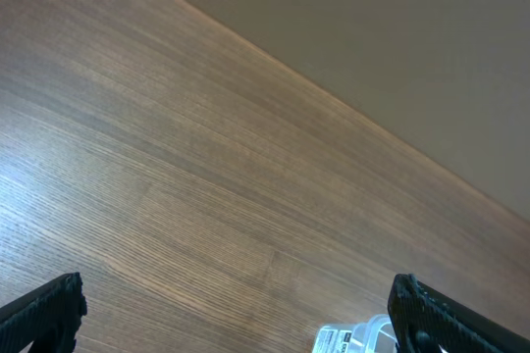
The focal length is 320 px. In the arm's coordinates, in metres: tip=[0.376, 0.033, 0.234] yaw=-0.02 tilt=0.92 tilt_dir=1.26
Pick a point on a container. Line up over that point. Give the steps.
Container: at (365, 337)
Spot straight below the gripper: (144, 306)
Offset right in the picture ~ 0.184 m
Offset up in the picture ~ -0.025 m
Picture right, in the arm's axes = (cos(yaw), sin(yaw)) = (cos(-0.02), sin(-0.02)) = (1.000, -0.020)
Picture up, in the arm's axes = (-sin(yaw), cos(yaw)) = (0.020, 1.000)
Move = offset right * picture right + offset up * picture up = 0.184 * (1.000, -0.020) + (-0.025) * (0.020, 1.000) = (0.183, -0.029) m
Target = tip + move = (0.376, 0.033) + (0.183, -0.029) = (0.559, 0.004) m
Length of the move = sqrt(0.183**2 + (-0.029)**2) = 0.185 m
Lined up before moving (within 0.02 m)? 0.185 >= 0.02, so no
